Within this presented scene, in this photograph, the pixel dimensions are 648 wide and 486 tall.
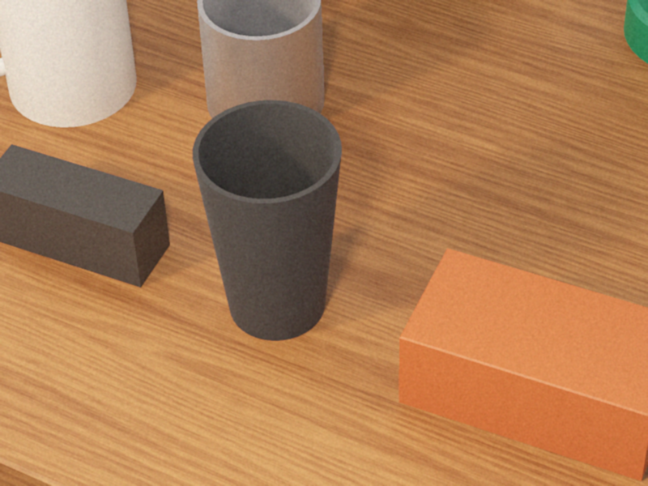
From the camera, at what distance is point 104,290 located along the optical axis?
0.985 metres

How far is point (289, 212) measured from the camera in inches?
34.45

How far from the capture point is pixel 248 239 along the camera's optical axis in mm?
891

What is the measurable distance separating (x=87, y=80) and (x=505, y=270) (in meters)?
0.288

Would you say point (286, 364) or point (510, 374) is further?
point (286, 364)

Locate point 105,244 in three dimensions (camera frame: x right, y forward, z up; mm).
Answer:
(-117, 972, -1)

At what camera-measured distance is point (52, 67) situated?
1042mm

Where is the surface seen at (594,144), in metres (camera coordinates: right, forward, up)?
(0.157, 1.054, 0.057)

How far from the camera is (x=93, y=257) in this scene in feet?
3.230

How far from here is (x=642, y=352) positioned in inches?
34.56

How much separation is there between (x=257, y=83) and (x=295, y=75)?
0.022 m

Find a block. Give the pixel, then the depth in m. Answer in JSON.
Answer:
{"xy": [81, 215], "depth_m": 0.964}

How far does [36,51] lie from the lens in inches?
40.76

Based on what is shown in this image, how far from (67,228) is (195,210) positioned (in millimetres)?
83

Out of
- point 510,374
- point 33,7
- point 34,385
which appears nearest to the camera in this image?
point 510,374

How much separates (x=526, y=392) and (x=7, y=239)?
312mm

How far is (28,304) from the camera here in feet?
3.213

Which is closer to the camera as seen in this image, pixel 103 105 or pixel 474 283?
pixel 474 283
